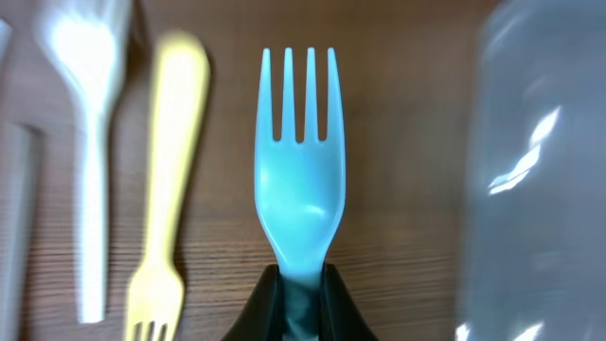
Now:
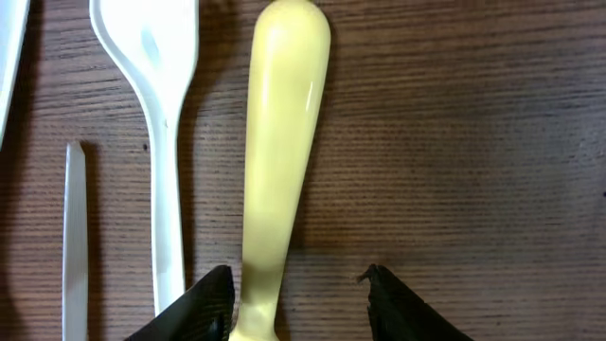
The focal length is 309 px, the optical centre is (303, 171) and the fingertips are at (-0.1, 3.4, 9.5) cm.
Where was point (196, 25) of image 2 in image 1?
[118, 48]
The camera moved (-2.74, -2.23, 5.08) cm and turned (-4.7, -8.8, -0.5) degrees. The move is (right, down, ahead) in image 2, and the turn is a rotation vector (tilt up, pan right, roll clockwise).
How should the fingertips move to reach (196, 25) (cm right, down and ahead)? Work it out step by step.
Same point in image 1: (118, 48)
Lens distortion: small, but the parallax is too slight for a reliable depth
Depth ≈ 8.8 cm
Right of the camera = (x − centre x) × depth / focal length = (196 − 303) × 8.8 / 309 = -3.0 cm
Down from the camera = (y − centre y) × depth / focal length = (25 − 171) × 8.8 / 309 = -4.2 cm
From the fingertips = (right, down, depth) − fingertips = (-3.0, -4.2, 8.8) − (-0.1, 3.4, 9.5) = (-2.9, -7.6, -0.7) cm
If I closed now, would that point be between the fingertips? no
